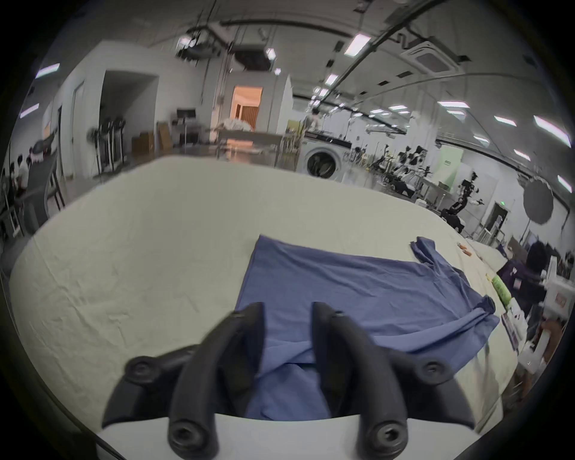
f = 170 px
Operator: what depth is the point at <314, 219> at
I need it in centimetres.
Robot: 49.6 centimetres.
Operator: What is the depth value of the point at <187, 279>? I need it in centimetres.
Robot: 24.1 centimetres.
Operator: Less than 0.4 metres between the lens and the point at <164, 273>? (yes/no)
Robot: Yes.
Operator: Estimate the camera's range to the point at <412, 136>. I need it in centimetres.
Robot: 489.6 centimetres.
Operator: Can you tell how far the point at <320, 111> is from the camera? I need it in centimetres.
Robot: 665.7 centimetres.
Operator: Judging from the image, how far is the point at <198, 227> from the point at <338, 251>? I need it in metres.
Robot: 0.331 metres.
